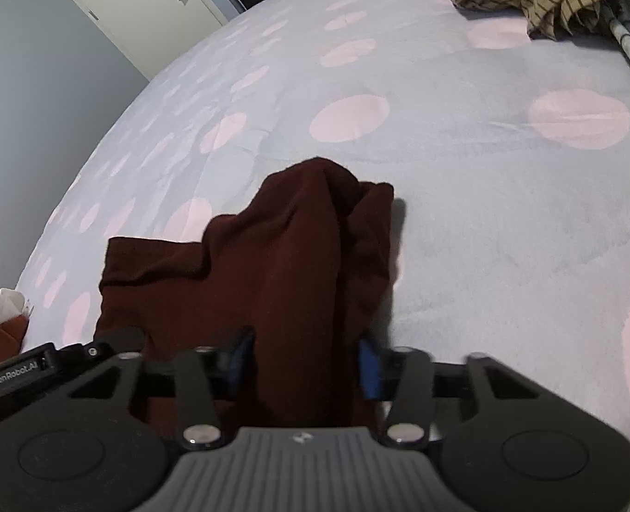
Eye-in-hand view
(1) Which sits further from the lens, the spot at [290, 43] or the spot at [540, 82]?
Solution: The spot at [290, 43].
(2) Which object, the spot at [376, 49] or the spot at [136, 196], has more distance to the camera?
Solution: The spot at [136, 196].
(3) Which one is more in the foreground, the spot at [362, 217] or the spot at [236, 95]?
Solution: The spot at [362, 217].
